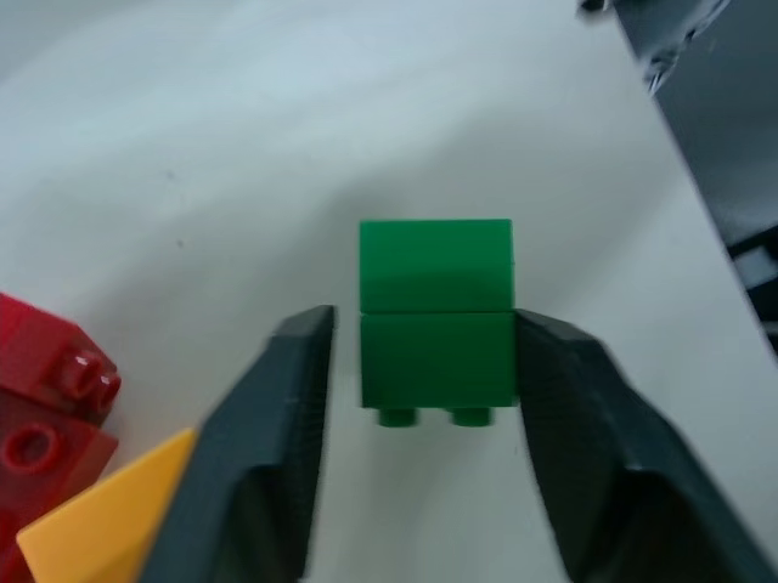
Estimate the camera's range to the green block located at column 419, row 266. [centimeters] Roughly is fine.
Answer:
10
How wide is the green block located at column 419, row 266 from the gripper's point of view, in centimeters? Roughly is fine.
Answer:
2
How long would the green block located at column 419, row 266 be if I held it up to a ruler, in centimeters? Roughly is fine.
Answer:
3
